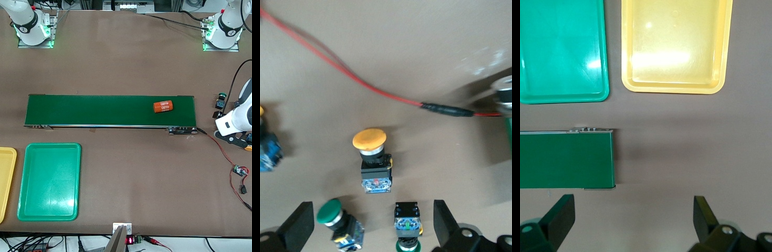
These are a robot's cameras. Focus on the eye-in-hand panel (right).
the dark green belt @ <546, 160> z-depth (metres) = 0.518
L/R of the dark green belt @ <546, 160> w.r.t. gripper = left
